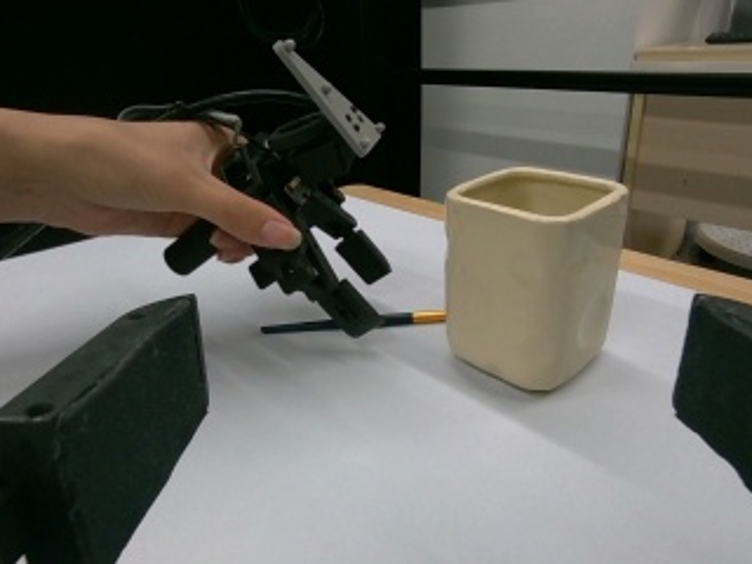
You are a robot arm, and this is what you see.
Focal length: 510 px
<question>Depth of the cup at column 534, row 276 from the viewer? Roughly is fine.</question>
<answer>The distance from the camera to the cup at column 534, row 276 is 25 centimetres.</answer>
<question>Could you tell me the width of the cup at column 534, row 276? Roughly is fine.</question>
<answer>The cup at column 534, row 276 has a width of 10 centimetres.</answer>
